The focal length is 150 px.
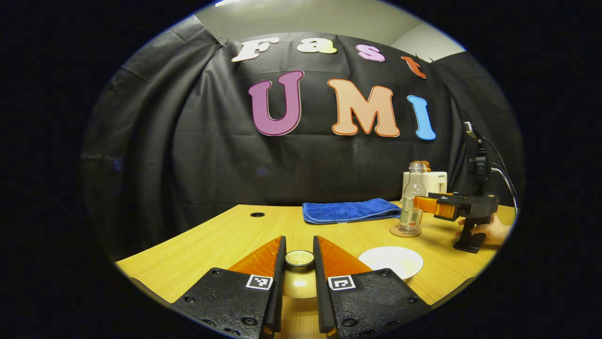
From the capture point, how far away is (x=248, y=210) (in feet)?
1.81

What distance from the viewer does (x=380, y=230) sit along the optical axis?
0.32 m

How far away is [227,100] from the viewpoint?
0.58m

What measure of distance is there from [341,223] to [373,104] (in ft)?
1.87

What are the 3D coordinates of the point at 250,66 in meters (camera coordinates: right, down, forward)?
(-0.268, -0.649, 0.592)

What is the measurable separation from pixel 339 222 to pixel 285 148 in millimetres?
385

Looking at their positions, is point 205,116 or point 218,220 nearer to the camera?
point 218,220

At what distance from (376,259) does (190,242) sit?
0.37 metres

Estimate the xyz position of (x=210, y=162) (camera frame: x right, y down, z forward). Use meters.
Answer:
(-0.394, -0.050, 0.583)

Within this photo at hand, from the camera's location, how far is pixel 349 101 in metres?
0.55

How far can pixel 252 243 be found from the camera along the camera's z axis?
0.927ft

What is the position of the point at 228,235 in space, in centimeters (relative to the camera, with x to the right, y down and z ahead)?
(-17.3, 17.4, 30.9)

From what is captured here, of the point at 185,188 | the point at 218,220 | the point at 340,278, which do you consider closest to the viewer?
the point at 340,278

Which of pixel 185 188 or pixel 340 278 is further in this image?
pixel 185 188

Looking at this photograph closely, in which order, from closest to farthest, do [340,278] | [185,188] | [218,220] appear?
[340,278] < [218,220] < [185,188]

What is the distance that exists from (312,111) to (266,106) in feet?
0.67

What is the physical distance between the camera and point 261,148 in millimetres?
613

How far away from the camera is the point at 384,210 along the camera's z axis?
16.52 inches

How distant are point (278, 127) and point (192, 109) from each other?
0.42 m

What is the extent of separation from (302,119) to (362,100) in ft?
0.95

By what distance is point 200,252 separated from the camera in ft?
0.66

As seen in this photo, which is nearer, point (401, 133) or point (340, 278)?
point (340, 278)

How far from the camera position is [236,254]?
0.23 metres
